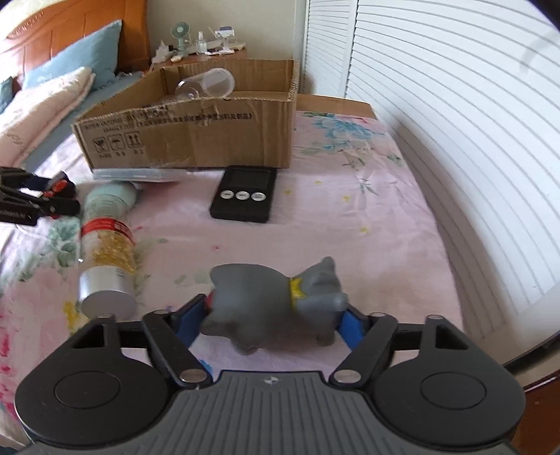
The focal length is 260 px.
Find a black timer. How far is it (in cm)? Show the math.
Position in the image: (245, 190)
Opposite edges: (217, 190), (272, 196)
Size in pixels = √((272 − 217)² + (196 − 190)²) = 55 px
Actual size ≈ 5.1 cm
Distance from the camera = focal length × actual size ÷ size in pixels = 260 × 5.1 ÷ 55 = 24.1 cm
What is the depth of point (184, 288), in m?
0.18
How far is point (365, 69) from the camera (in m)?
0.54
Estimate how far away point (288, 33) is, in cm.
113.4
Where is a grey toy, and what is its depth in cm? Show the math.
Position in the image: (253, 300)
Opposite edges: (209, 311), (347, 301)
Size in pixels = √((347 − 209)² + (311 − 301)²) = 138 px
Actual size ≈ 6.4 cm
Distance from the camera = focal length × actual size ÷ size in pixels = 260 × 6.4 ÷ 138 = 12.1 cm
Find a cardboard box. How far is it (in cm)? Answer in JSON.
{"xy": [245, 128], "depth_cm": 22.4}
